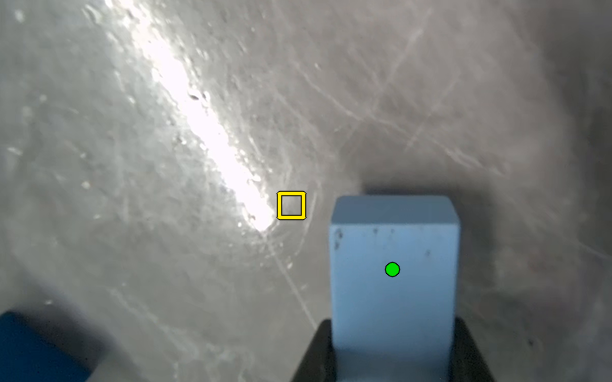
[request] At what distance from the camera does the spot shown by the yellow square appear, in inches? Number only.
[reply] 4.0
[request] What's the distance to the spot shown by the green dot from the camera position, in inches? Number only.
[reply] 3.0
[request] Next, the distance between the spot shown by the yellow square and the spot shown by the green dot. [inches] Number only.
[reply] 1.4
